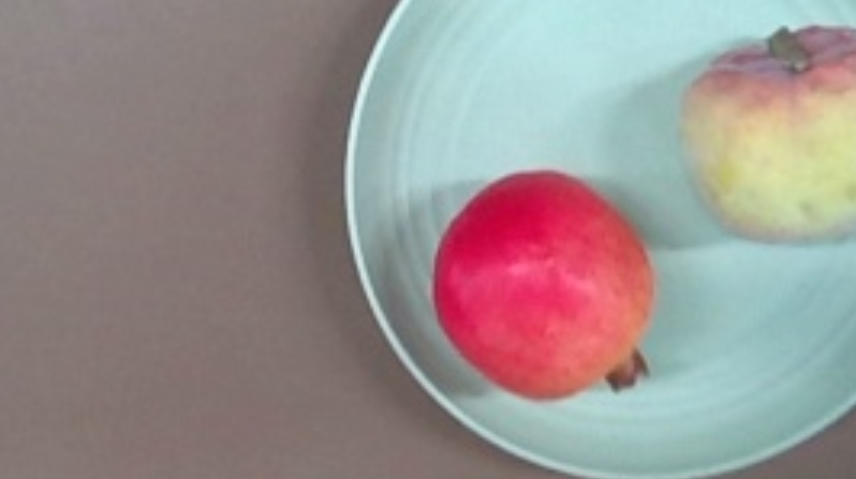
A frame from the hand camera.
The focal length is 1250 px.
[request] If a gripper can open just wide enough to grasp the green plate near (x=542, y=49), can it open wide enough to grasp the red fruit near (x=542, y=274)? Return JSON.
[reply] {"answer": "yes"}
[request] If you could just squeeze the red fruit near (x=542, y=274) through an opening, would the green plate near (x=542, y=49) make it through that same opening? Return JSON.
[reply] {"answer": "no"}
